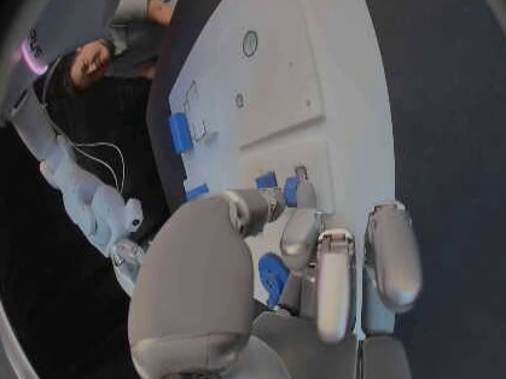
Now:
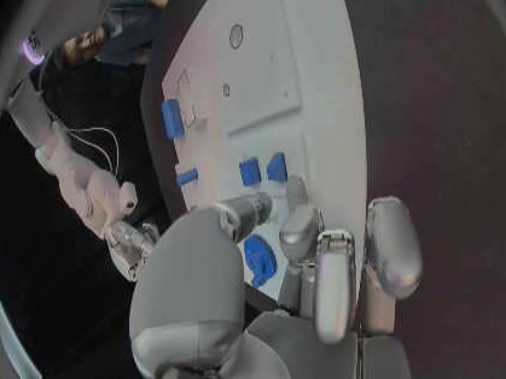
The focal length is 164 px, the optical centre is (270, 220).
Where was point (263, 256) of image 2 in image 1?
[280, 275]
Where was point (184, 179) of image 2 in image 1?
[193, 195]
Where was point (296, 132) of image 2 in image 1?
[319, 143]
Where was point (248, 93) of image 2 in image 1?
[264, 103]
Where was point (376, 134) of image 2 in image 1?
[404, 144]
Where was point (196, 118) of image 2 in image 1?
[206, 132]
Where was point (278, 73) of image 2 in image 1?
[298, 80]
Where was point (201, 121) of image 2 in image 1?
[211, 134]
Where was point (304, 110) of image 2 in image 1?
[328, 120]
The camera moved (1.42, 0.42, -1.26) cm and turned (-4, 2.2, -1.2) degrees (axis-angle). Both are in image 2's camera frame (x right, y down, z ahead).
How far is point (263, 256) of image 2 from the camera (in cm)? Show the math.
Same point in image 1: (280, 275)
Lens distortion: too large to triangulate
Estimated depth ≈ 22.5 cm
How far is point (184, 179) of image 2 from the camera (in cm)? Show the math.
Same point in image 1: (193, 195)
Lens distortion: too large to triangulate
Estimated depth ≈ 25.3 cm
